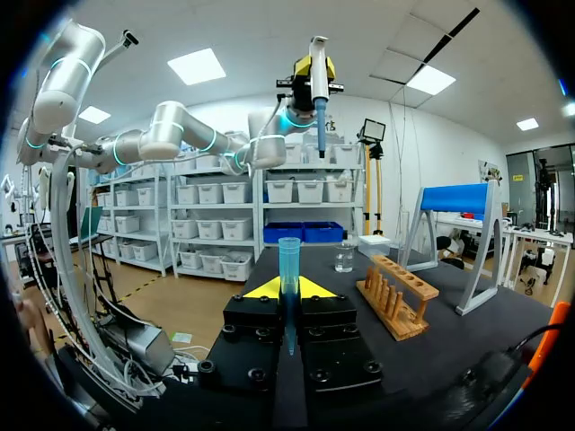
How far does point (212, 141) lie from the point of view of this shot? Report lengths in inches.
I'd estimate 26.0 in.
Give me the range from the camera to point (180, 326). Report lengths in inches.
That's 44.3 in.
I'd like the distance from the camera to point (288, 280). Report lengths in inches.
Its depth is about 4.6 in.
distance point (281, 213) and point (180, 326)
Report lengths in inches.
approx 73.3 in
